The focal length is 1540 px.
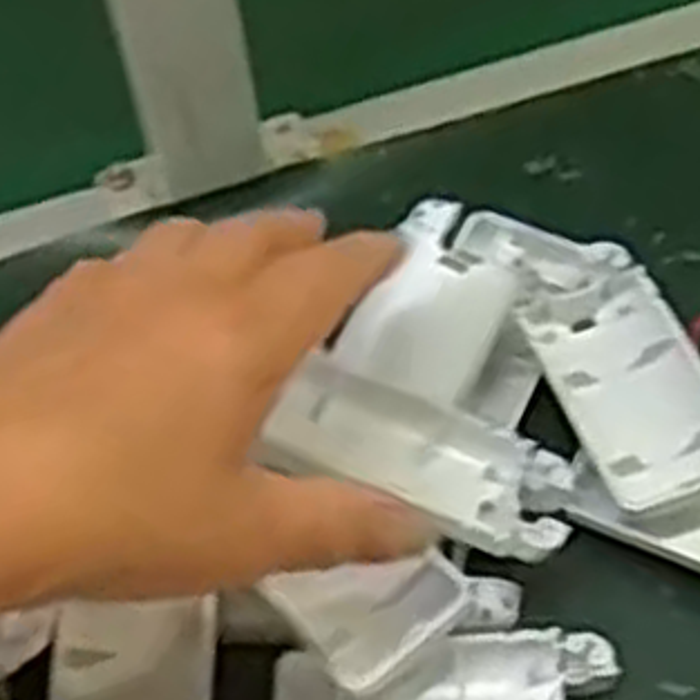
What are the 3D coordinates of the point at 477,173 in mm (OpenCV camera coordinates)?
(47, -65, 563)

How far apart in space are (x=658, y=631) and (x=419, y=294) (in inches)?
4.94

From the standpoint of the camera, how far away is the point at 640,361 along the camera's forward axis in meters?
0.49

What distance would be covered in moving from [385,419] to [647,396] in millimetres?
82

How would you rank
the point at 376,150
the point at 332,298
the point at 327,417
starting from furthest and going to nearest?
the point at 376,150 → the point at 327,417 → the point at 332,298

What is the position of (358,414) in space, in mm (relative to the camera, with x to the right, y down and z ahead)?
(3, 20, 473)

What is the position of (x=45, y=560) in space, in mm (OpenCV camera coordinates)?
(-67, 46, 347)

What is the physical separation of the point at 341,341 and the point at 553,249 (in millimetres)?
77

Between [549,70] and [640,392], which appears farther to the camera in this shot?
[549,70]

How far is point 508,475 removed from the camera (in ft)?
1.55

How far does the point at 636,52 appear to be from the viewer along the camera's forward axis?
596 millimetres

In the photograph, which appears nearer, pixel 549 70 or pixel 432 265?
pixel 432 265

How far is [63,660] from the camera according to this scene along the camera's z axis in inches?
17.37

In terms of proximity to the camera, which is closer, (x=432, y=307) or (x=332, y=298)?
(x=332, y=298)

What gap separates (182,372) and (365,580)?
0.12 meters

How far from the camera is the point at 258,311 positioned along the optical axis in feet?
1.26

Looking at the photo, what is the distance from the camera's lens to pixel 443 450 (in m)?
0.47

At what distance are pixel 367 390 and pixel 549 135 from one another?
15.3 cm

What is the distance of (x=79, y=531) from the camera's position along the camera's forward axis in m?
0.35

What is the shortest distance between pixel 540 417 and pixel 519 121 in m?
0.14

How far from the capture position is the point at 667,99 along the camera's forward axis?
0.58 m

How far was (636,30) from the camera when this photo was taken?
608 mm

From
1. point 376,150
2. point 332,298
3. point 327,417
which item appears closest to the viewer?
point 332,298
